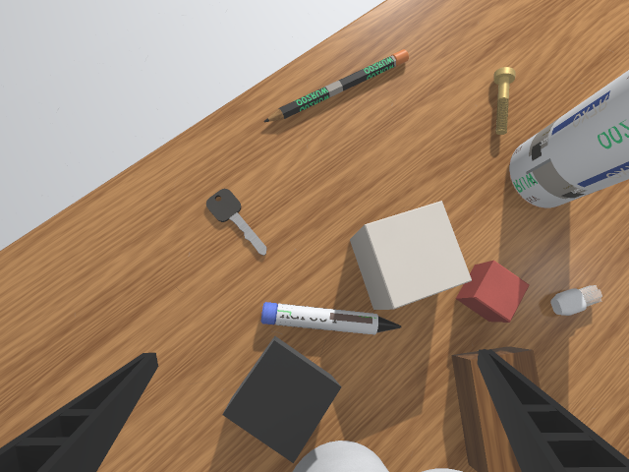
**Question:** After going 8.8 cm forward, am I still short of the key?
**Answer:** yes

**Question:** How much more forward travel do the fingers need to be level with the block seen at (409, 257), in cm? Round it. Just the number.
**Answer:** 10

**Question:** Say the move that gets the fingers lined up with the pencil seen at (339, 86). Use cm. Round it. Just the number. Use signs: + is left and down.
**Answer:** (+0, -8)

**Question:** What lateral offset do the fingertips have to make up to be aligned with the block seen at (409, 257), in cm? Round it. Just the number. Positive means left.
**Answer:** -4

